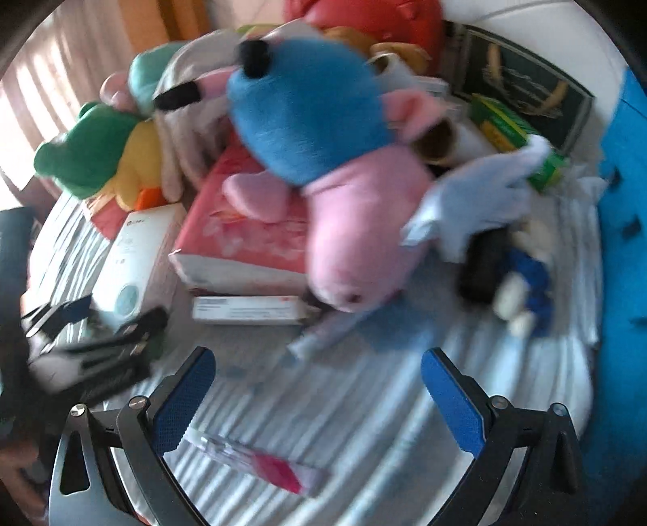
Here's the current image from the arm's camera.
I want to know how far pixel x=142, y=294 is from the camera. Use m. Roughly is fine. 0.15
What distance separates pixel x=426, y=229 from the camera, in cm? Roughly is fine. 11
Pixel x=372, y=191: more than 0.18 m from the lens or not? nope
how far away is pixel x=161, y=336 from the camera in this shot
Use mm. 157
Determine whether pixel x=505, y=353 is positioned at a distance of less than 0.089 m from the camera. nope
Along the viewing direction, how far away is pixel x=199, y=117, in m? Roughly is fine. 0.15
